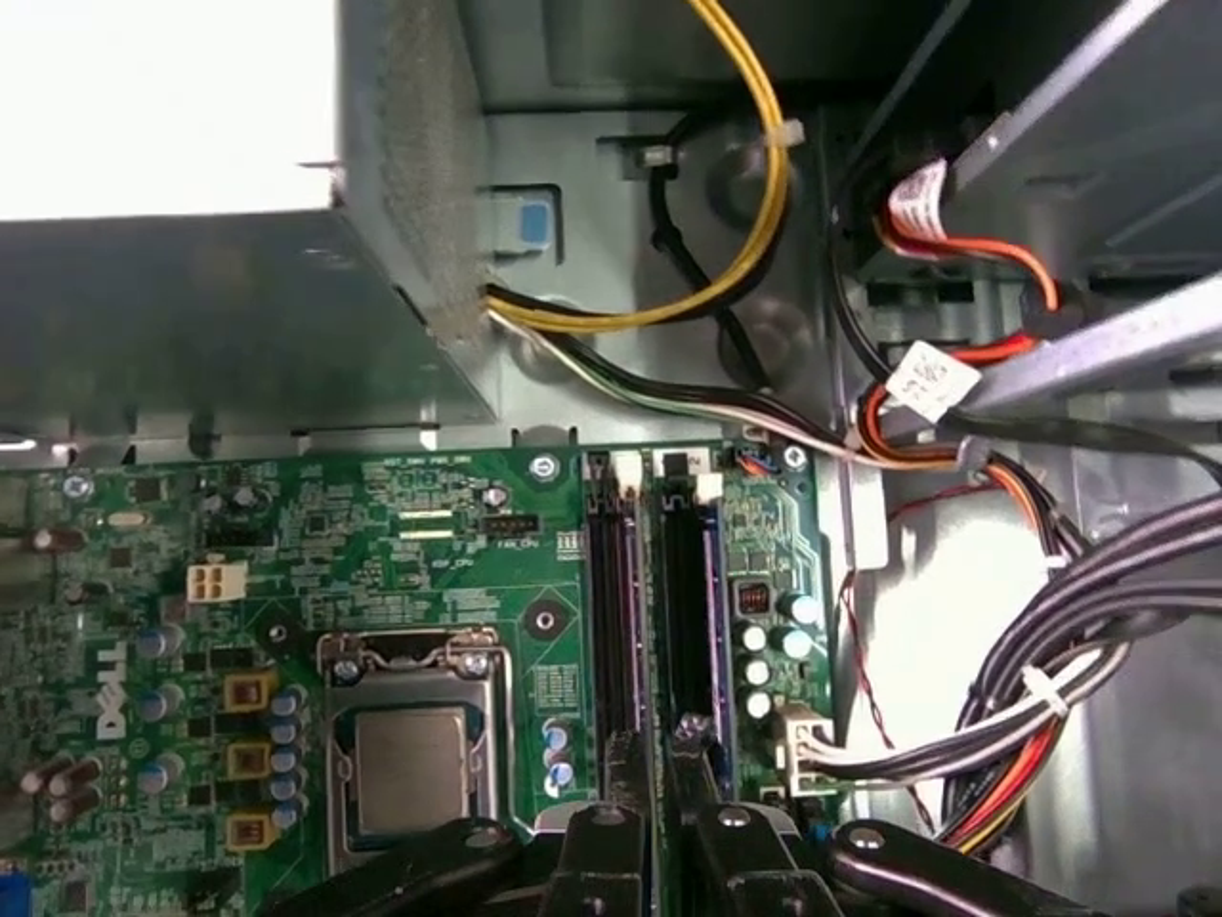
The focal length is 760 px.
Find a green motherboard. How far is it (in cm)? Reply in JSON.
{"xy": [281, 667], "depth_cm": 21.1}
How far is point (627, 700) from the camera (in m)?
0.210
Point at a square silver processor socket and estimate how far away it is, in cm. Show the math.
Location: (413, 774)
Endpoints: (355, 773), (467, 769)
Span in the image = sqrt((467 - 355)^2 + (773 - 769)^2) = 112 px
Physical span ≈ 3.0 cm
Depth = focal length * physical span / span in the image = 760 * 3.0 / 112 = 20.4 cm
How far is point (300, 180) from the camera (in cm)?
7.9
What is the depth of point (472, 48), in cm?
20.6
